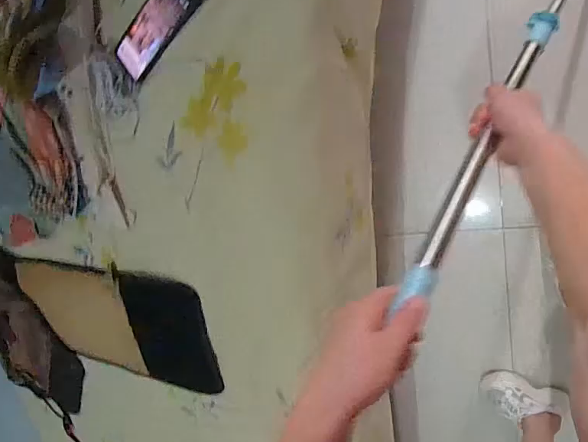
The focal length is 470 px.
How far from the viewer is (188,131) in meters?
0.62

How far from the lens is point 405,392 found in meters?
1.15

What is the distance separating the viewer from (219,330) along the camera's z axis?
0.71m

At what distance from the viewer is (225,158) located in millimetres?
625

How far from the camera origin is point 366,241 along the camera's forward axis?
816mm

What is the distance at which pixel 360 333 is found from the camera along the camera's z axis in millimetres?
308

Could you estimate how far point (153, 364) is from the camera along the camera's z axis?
0.83 m
